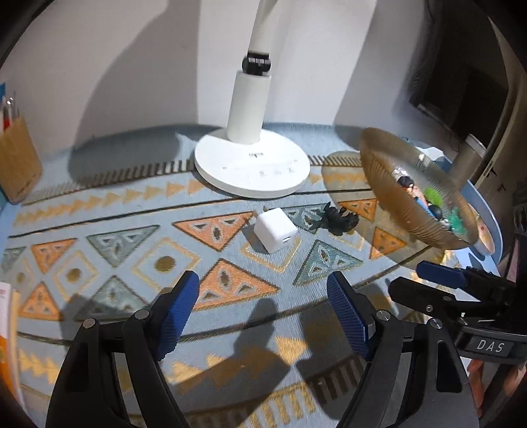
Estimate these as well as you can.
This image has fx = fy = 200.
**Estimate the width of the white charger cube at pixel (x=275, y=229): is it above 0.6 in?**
Yes.

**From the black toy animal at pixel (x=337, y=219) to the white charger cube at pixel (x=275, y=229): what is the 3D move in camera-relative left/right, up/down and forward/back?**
Left 2.7 in, down 0.3 in, back 1.4 in.

